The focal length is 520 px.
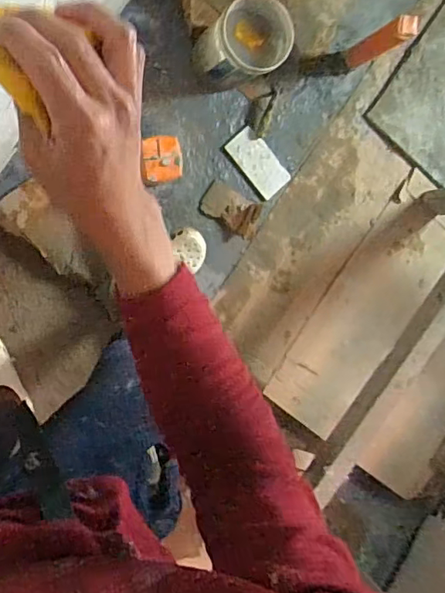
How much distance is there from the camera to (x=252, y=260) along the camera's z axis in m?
1.45

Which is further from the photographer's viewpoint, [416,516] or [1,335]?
[416,516]

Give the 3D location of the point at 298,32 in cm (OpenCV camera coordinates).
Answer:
(21.2, -76.6, 147.3)

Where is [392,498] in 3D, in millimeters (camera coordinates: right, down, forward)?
(484, 585, 1781)

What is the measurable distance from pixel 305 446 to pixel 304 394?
150 mm

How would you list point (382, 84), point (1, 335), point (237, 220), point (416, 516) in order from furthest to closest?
point (416, 516) > point (382, 84) > point (237, 220) > point (1, 335)

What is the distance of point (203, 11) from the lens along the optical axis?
1.28 m

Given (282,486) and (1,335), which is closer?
(282,486)

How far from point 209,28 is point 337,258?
737mm

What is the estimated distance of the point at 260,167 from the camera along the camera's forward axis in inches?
56.62

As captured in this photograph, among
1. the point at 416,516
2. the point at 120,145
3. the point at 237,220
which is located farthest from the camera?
the point at 416,516

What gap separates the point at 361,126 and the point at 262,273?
0.53 meters

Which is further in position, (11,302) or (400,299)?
(400,299)

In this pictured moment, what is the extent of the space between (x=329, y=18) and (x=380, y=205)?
564mm

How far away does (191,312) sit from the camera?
0.40 metres

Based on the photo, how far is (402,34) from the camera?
125.4cm

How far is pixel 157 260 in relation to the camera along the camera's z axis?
369 millimetres

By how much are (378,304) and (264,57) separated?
2.668 feet

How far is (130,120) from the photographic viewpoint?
0.31 m

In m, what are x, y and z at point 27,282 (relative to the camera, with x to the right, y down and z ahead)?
(-0.500, -0.039, 1.275)

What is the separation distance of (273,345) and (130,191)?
1218 millimetres

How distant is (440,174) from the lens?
166.5 cm

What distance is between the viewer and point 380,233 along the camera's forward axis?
1.64 m
